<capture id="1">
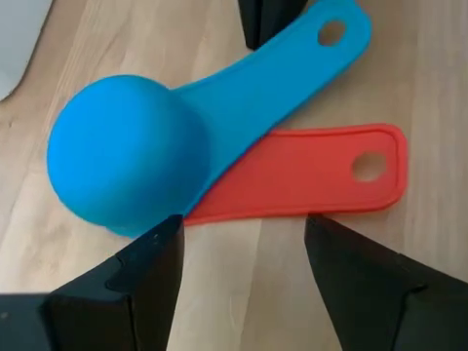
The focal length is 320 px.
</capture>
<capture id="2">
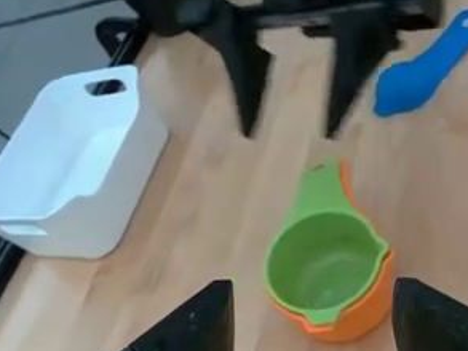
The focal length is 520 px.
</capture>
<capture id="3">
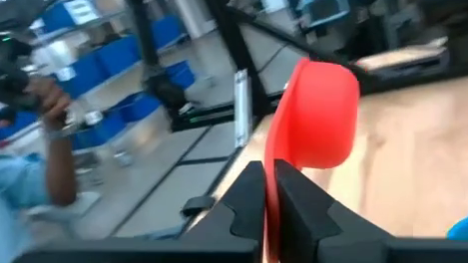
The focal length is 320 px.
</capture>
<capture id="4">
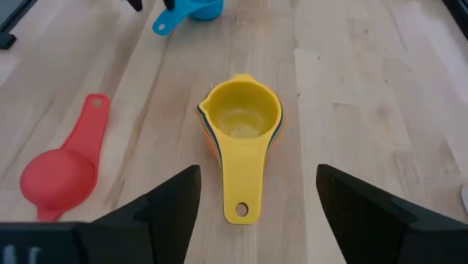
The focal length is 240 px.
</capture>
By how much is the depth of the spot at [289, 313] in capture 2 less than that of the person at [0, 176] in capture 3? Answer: 52.0 centimetres
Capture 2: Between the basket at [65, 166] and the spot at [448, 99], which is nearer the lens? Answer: the spot at [448, 99]
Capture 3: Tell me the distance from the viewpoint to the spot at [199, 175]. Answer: 240.6 centimetres
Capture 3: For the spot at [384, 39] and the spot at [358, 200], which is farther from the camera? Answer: the spot at [384, 39]
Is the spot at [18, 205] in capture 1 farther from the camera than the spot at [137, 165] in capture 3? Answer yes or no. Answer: no
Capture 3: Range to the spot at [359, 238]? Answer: 5.9 centimetres
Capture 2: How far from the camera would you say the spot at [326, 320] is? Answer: 30.6 centimetres
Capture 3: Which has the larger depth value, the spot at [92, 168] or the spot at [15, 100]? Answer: the spot at [92, 168]
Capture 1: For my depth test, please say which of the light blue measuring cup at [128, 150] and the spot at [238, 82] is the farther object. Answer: the spot at [238, 82]
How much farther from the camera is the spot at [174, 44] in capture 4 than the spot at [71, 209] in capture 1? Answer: 22.7 centimetres
